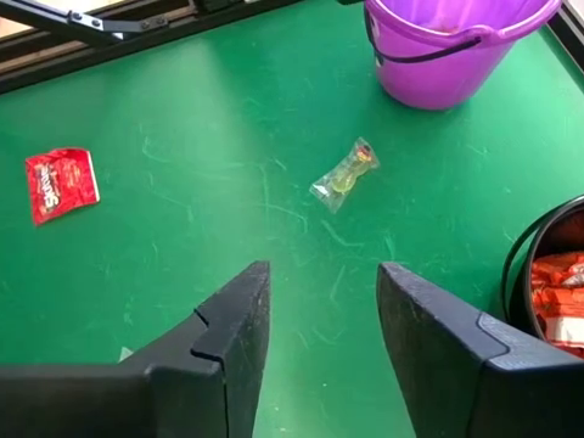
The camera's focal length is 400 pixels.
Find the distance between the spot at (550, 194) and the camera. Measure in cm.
38.1 cm
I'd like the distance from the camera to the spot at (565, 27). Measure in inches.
17.2 in
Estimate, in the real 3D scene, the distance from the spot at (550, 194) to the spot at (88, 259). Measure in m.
0.466 m
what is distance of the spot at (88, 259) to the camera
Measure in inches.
16.0 in
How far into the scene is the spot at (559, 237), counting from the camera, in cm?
30.6 cm
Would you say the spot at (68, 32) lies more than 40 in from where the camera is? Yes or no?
no
